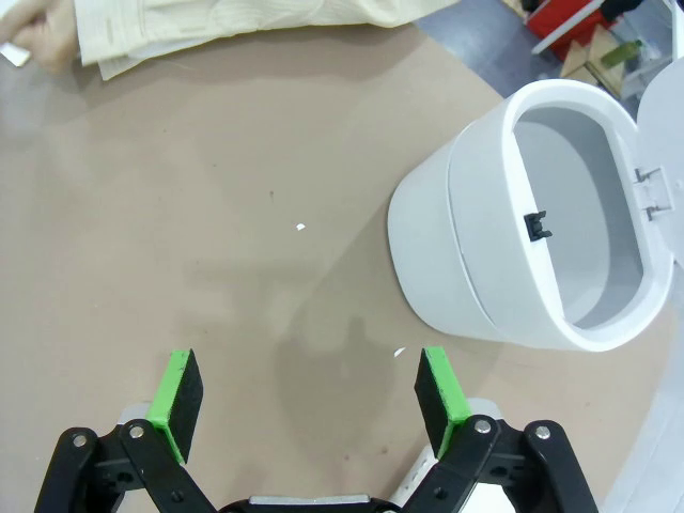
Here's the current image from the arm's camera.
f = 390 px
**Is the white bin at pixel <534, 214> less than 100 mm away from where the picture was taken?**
no

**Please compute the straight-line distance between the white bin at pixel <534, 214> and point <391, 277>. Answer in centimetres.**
around 13.1 cm

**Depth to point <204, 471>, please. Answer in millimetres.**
around 223 mm

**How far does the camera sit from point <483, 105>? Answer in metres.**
around 0.301 m

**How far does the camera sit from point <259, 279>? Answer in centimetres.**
around 24.3 cm

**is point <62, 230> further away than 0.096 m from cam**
yes

